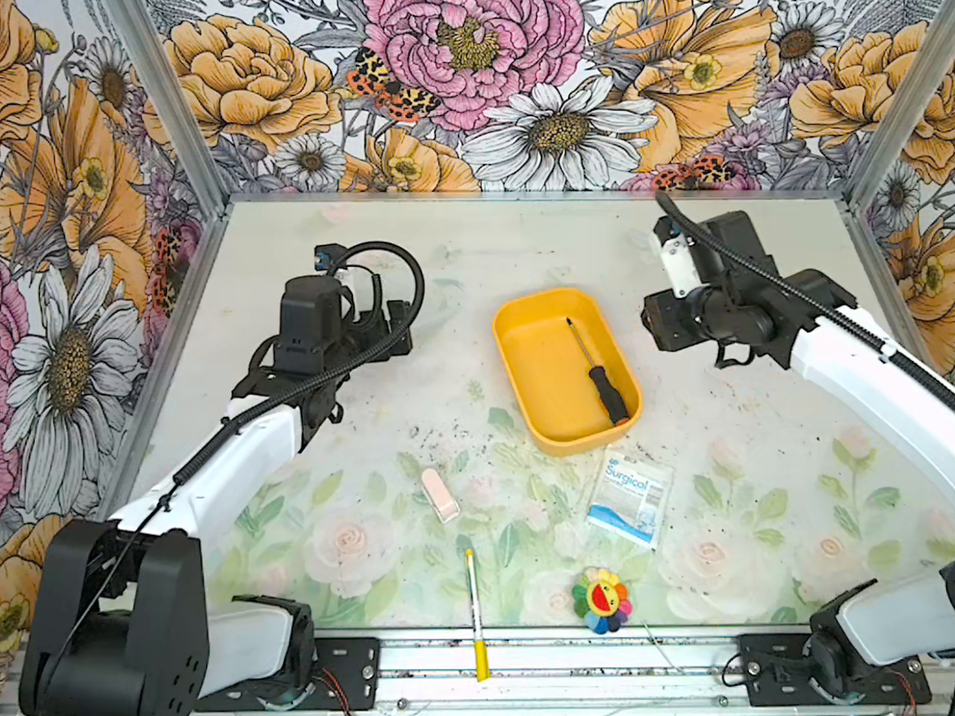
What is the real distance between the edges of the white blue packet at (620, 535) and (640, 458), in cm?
10.3
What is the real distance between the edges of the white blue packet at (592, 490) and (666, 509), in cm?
9.8
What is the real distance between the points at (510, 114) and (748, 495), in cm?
68.7
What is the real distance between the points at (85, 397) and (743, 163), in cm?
111.1
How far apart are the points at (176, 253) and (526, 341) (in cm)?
61.5
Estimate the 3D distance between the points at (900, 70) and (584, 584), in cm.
92.3
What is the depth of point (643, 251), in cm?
117.1
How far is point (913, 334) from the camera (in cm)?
111.0
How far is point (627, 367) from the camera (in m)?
0.941
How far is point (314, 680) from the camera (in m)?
0.744
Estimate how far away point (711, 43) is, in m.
1.039
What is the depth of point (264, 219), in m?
1.217
